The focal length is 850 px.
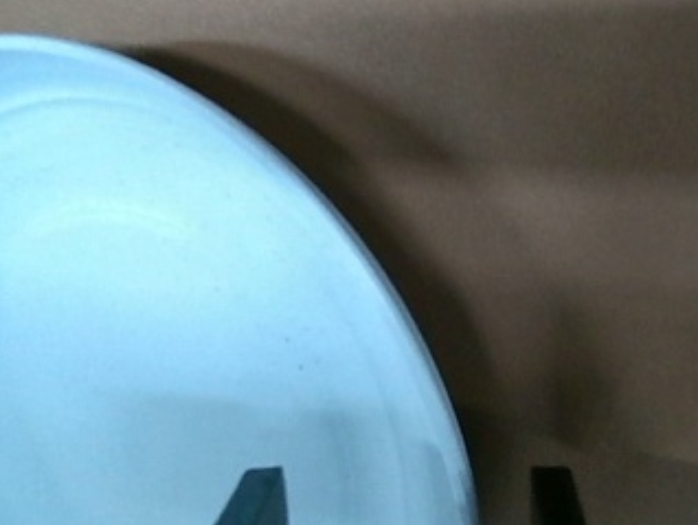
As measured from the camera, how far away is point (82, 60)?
17.1 centimetres

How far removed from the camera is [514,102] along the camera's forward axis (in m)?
0.149

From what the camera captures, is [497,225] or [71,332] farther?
[71,332]

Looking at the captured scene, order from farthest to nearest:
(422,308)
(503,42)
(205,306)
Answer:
(205,306) → (422,308) → (503,42)

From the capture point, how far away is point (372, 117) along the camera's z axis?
0.541ft

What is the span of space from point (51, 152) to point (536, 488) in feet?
0.427

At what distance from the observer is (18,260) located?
0.221 m

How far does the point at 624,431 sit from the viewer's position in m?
0.156

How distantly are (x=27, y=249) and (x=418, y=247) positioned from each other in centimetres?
10.5

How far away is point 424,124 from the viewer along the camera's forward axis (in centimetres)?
15.9

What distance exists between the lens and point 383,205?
16.9cm

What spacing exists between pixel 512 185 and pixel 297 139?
47 mm

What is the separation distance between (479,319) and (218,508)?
0.282 ft

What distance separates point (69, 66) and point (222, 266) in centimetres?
5.2

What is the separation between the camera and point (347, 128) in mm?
168

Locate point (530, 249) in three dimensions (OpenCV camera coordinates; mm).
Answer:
(34, -2, 155)

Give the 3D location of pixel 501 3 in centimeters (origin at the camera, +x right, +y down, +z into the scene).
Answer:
(2.7, -4.5, 14.4)

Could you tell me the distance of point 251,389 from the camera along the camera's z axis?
19.5 centimetres

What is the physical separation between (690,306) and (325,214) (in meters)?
0.066

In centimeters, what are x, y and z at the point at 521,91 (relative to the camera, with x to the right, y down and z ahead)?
(3.1, -3.0, 14.7)

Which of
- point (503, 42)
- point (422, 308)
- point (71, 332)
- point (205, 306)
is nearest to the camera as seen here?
point (503, 42)

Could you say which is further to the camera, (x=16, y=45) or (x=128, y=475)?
(x=128, y=475)

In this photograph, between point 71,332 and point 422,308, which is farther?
point 71,332
